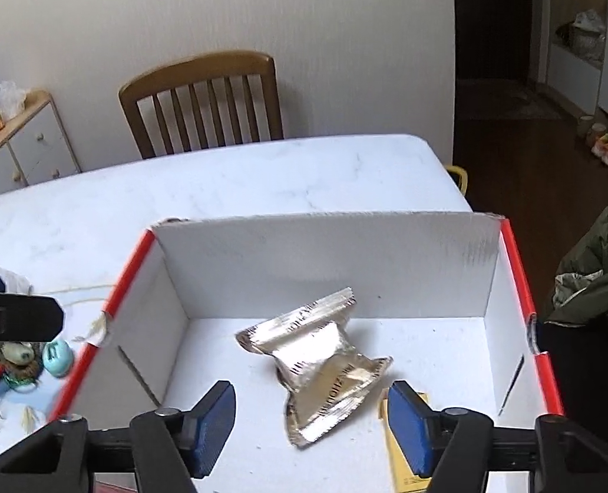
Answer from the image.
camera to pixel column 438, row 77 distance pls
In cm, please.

118.2

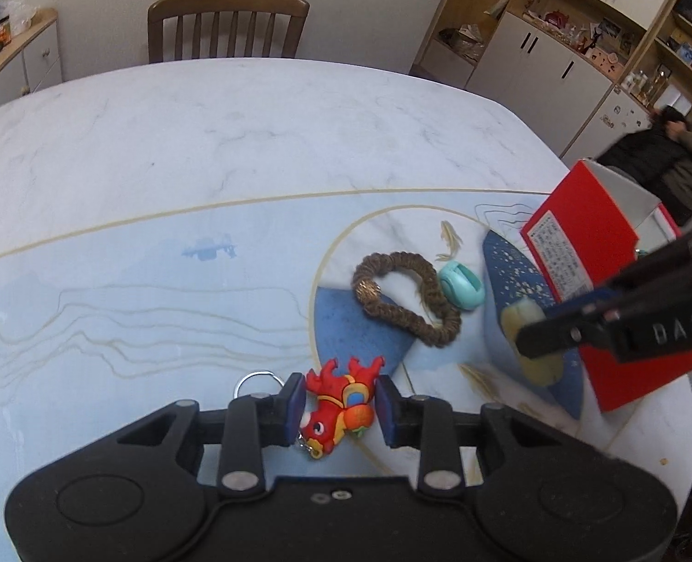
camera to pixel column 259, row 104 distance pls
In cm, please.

31.7

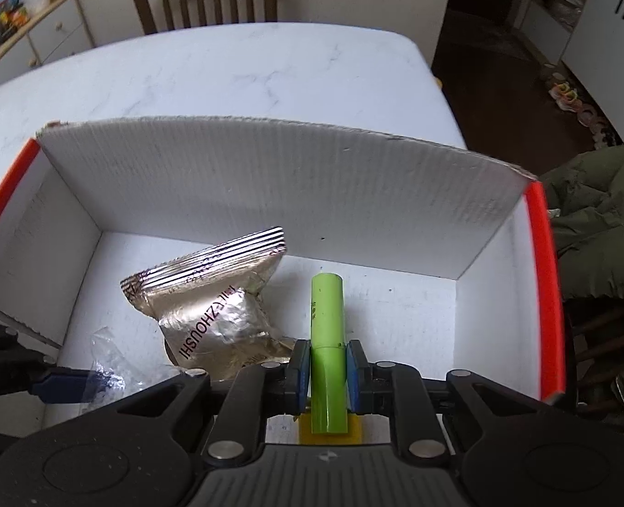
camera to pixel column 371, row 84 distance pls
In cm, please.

30.9

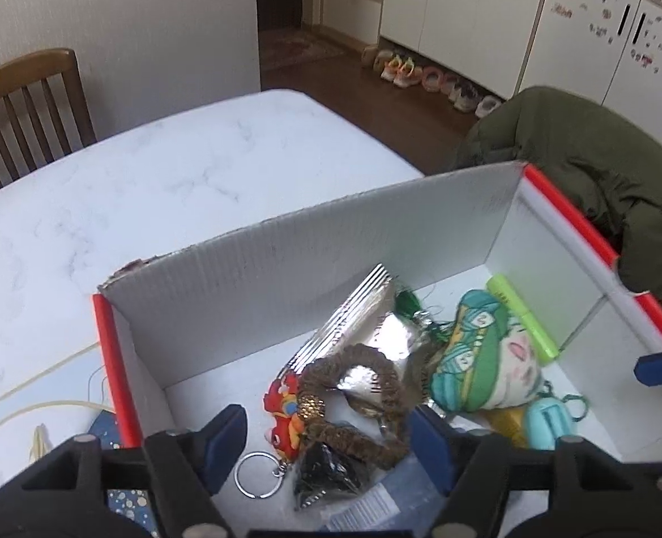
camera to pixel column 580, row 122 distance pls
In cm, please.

54.4

